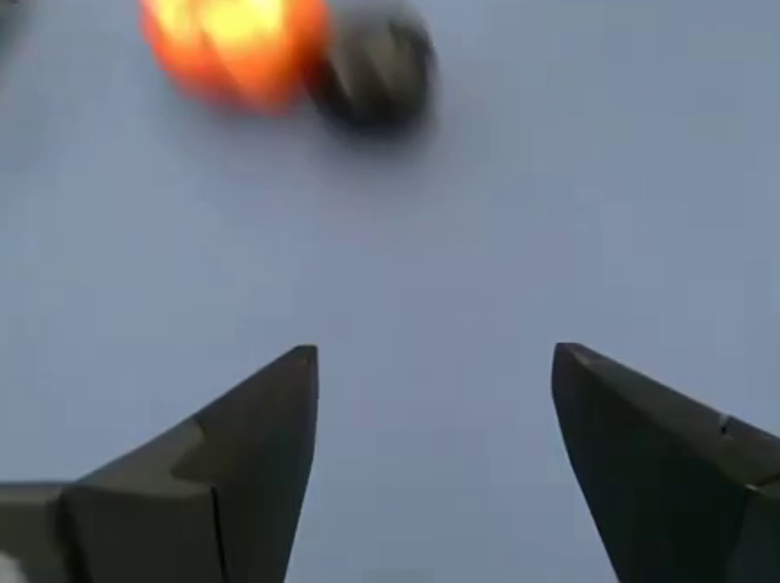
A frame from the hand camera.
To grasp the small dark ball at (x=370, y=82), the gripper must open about 1.9 inches.
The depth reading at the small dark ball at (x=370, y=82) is 9.4 inches.
